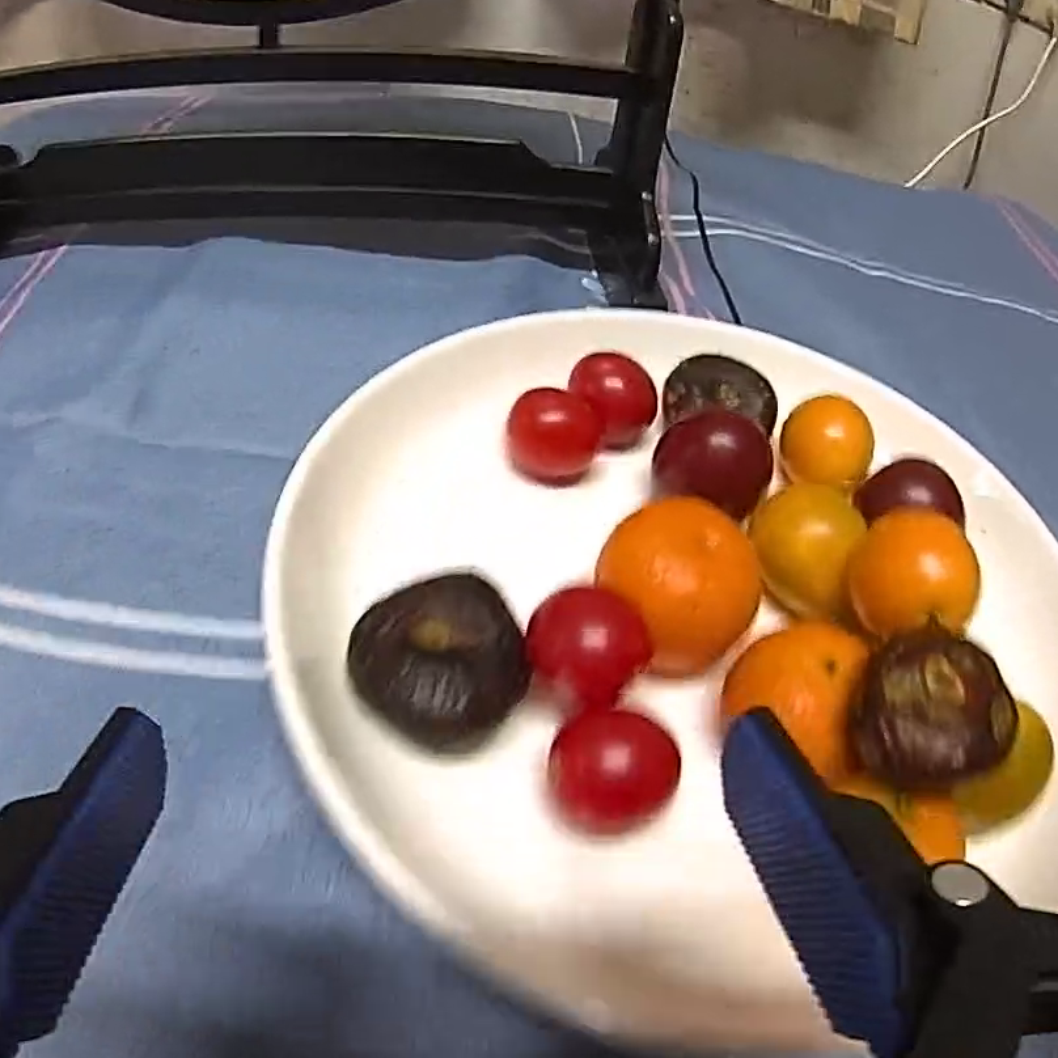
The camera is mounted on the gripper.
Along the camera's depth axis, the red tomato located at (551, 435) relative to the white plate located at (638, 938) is farther.
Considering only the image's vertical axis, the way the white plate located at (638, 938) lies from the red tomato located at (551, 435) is down.
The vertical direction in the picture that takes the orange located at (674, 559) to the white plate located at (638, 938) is down.
